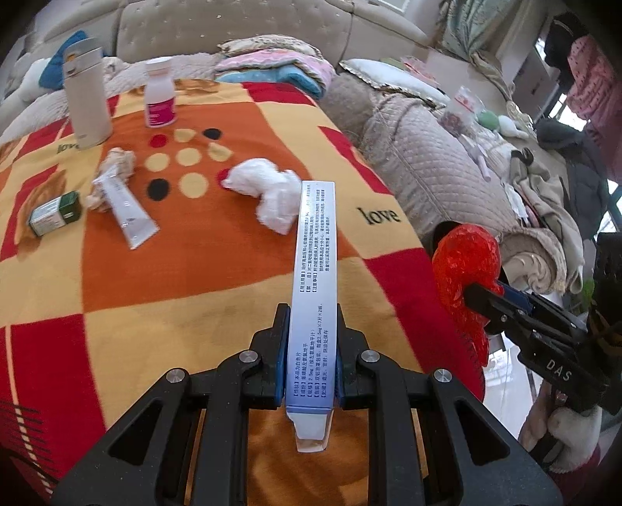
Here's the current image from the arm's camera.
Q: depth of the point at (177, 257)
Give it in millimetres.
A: 178mm
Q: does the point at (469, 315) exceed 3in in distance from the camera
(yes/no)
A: yes
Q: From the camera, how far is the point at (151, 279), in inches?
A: 6.4in
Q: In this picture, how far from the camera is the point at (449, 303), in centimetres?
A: 15.4cm
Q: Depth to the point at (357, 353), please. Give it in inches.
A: 3.3in
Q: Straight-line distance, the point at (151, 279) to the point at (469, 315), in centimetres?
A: 25.2cm
